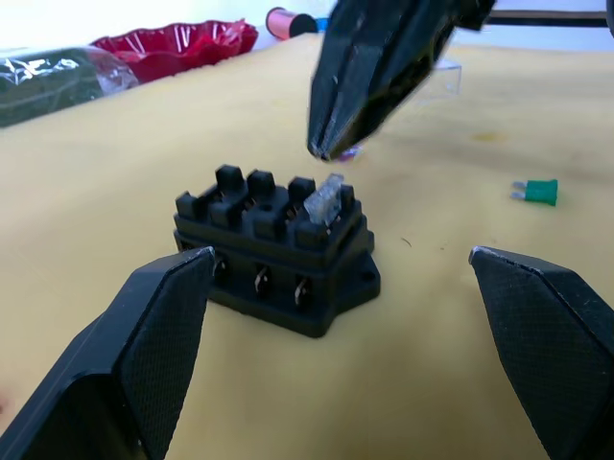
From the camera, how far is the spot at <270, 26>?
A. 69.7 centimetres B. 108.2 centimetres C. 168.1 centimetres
A.
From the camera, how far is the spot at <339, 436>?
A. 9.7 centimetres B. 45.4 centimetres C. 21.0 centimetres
A.
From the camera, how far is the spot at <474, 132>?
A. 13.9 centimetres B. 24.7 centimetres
B.
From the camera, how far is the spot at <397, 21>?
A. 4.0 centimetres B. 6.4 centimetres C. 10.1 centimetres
C.
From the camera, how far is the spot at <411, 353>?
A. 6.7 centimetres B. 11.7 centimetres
B.
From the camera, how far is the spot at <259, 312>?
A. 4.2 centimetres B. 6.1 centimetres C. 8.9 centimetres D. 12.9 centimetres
D.
